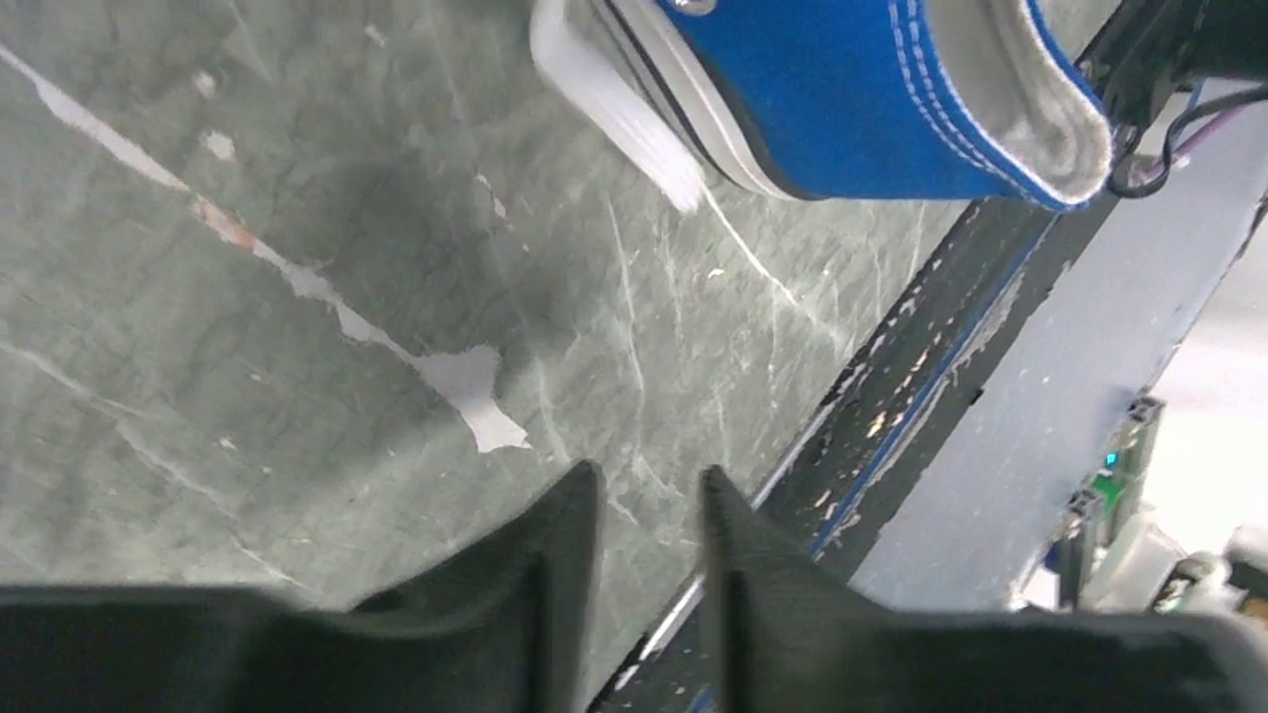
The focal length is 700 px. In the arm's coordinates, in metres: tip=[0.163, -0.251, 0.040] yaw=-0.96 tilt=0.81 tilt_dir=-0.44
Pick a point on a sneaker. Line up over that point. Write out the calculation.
Sneaker: pixel (885, 100)
Going straight down, the gripper lands at: (551, 402)
Offset right in the picture ≈ 0.034 m
Offset up in the picture ≈ 0.074 m
Picture right, in the arm's axes = (cos(yaw), sin(yaw)) = (cos(-0.96), sin(-0.96)) = (0.574, -0.819)
Picture up, in the arm's axes = (-sin(yaw), cos(yaw)) = (0.819, 0.574)
Move = offset right × picture right + offset up × picture up = 0.034 × (0.574, -0.819) + 0.074 × (0.819, 0.574) = (0.080, 0.015) m
New position = tip + move = (0.163, -0.251) + (0.080, 0.015) = (0.243, -0.236) m
Length of the move = √(0.080² + 0.015²) = 0.081 m
Lined up to begin with (within 0.02 m)? 0.081 ≥ 0.02, so no
